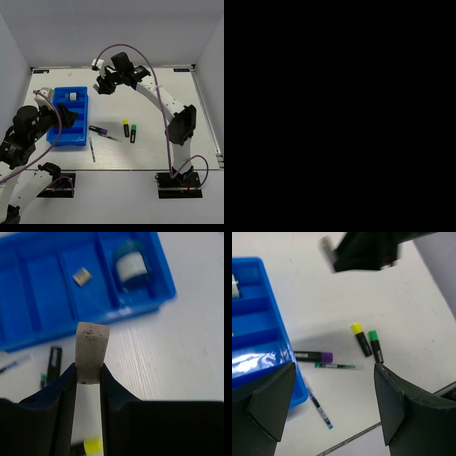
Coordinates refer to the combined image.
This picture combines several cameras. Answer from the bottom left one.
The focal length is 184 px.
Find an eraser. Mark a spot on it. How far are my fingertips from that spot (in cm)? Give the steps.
Where the fingertips would meet: pixel (89, 367), depth ≈ 14.9 cm
Eraser: pixel (92, 346), depth ≈ 11.7 cm
Ahead = object depth - fingertip depth = 11.7 - 14.9 = -3.2 cm
Right of the fingertips ≈ 0.3 cm
Down from the fingertips ≈ -1.7 cm
Distance = √(ahead² + right² + down²) = √((-3.2)² + 0.3² + (-1.7)²) = 3.6 cm
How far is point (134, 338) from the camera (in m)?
0.379
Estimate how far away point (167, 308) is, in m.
0.382
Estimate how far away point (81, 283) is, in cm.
38.1
